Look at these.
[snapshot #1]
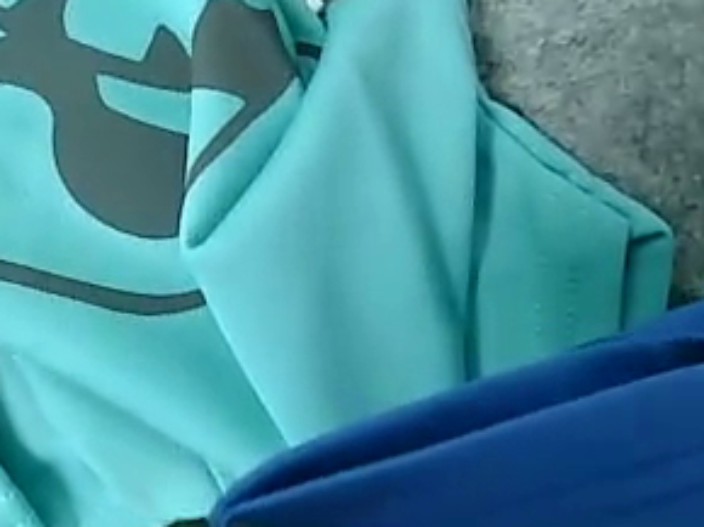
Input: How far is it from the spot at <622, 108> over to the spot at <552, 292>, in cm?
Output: About 4.0 cm apart.
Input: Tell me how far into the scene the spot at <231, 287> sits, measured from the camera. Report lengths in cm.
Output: 19.2 cm.
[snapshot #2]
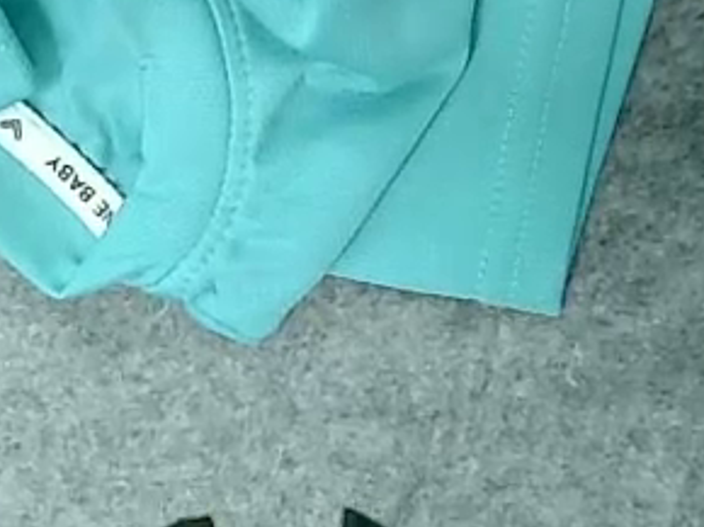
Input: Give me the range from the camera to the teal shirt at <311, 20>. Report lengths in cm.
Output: Estimated at 20.5 cm.
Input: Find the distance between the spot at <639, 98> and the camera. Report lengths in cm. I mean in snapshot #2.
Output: 22.9 cm.
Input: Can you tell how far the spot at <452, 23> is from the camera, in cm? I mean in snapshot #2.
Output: Depth: 21.9 cm.
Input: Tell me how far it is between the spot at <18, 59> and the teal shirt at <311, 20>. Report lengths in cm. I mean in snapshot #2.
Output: About 6.0 cm.
